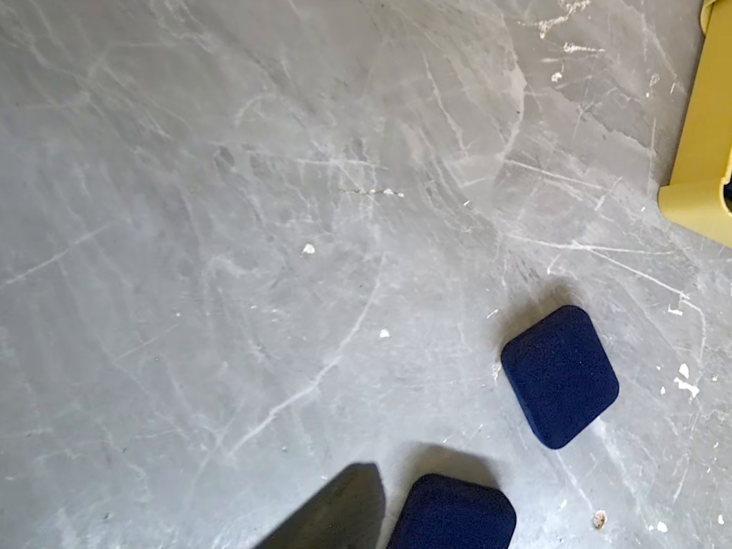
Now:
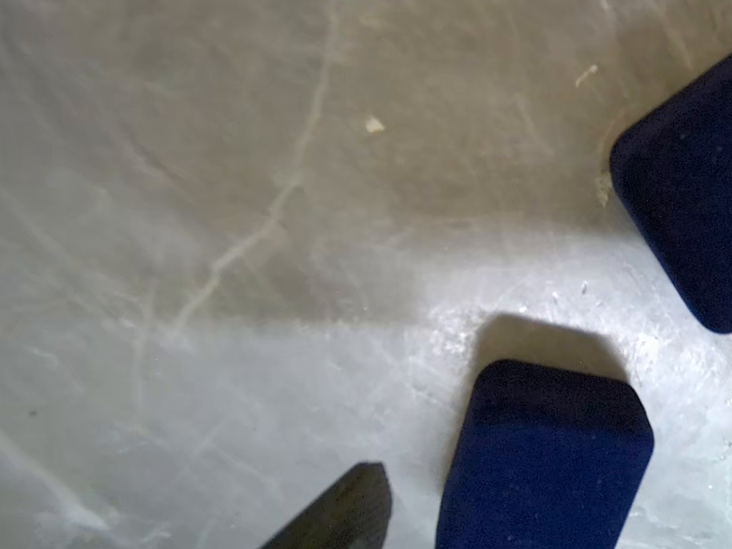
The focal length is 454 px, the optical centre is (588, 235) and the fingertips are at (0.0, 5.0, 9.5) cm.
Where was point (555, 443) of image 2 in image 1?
[461, 517]
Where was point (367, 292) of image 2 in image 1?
[356, 429]
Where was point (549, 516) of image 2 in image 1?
out of view
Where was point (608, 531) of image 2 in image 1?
out of view
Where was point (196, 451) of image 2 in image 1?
[208, 548]
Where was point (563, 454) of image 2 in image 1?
[462, 527]
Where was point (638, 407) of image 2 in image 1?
[507, 502]
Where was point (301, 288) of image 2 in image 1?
[318, 425]
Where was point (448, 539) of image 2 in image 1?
out of view
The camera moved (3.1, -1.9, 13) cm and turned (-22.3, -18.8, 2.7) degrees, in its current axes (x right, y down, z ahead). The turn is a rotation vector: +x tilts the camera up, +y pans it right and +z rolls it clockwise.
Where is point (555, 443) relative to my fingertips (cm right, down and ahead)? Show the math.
In image 1: (461, 517)
Lens distortion: small, but non-square pixels can throw off triangulation
Depth ≈ 11.9 cm
Right of the camera ≈ -0.9 cm
Down from the camera ≈ 5.1 cm
Offset = (right, down, depth) - fingertips = (-0.9, 5.1, 11.9) - (0.0, 5.0, 9.5) = (-0.9, 0.1, 2.4) cm
Is that point where the fingertips would close? no
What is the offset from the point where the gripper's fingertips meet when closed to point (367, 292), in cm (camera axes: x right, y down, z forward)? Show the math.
In image 1: (356, 429)
Lens distortion: small
With the camera's turn undone = (356, 429) rotated by (22.3, 18.8, -2.7) degrees = (538, 237)
Disparity in x = 538 - 367 = 171 px
Pixels from centre = 538 - 588 = -50 px
Depth = (focal length * move right - pixels from centre * move ahead) / disparity = (454 * 3.1 - (-50) * 13) / 171 = (1407.4 - (-650)) / 171 = 2057.4 / 171 = 12.0 cm
Right of the camera = (x - centre x) * depth / focal length = (367 - 588) * 12.0 / 454 = -5.8 cm
Down from the camera = (y - centre y) * depth / focal length = (292 - 235) * 12.0 / 454 = 1.5 cm
Offset = (right, down, depth) - fingertips = (-5.8, 1.5, 12.0) - (0.0, 5.0, 9.5) = (-5.8, -3.5, 2.5) cm
Is that point where the fingertips would close? no
